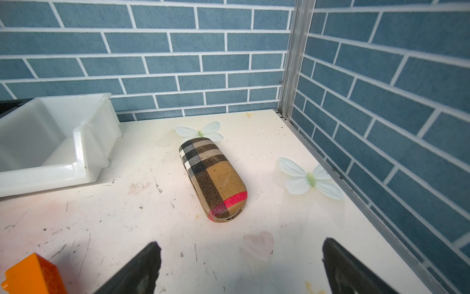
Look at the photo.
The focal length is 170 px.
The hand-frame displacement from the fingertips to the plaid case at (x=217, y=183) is 28 mm left, 48 mm down and 122 mm forward.
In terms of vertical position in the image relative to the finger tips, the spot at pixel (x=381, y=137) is further up.
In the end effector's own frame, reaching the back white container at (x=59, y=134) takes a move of 359 mm left, 29 mm down and 245 mm forward.
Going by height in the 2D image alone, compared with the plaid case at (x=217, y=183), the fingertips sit lower.
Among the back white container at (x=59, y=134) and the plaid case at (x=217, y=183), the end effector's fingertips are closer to the plaid case.
